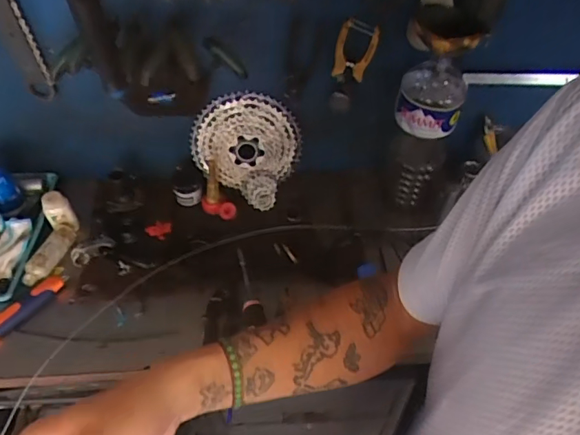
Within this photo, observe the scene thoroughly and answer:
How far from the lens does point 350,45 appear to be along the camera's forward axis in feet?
2.529

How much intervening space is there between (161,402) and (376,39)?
62.4 centimetres

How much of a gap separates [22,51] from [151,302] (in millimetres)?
435

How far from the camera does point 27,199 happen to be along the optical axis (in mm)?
938

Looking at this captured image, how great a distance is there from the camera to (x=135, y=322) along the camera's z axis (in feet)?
2.545

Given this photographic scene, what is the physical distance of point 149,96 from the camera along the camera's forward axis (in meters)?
0.787

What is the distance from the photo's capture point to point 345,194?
92.5cm

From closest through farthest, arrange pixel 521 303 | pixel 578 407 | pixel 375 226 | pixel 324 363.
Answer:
pixel 578 407
pixel 521 303
pixel 324 363
pixel 375 226

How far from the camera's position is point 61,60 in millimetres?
673

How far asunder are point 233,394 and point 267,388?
0.106ft

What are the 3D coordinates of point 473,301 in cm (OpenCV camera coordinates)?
(12.1, 5.5, 32.7)

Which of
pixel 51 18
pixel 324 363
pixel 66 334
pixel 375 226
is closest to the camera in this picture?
pixel 324 363

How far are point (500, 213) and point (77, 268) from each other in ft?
2.363

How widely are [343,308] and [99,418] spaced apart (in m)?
0.222

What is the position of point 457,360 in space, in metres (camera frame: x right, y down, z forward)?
(0.110, 0.094, 0.327)

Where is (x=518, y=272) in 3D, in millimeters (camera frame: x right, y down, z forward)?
(133, 32, 288)

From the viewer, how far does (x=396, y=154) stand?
0.944m

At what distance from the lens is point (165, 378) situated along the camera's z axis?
36.2 centimetres

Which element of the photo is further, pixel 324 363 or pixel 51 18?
pixel 51 18

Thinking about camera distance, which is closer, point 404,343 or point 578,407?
point 578,407

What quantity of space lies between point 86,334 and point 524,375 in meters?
0.665

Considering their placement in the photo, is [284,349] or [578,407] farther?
[284,349]

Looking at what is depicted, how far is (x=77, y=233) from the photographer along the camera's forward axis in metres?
0.887
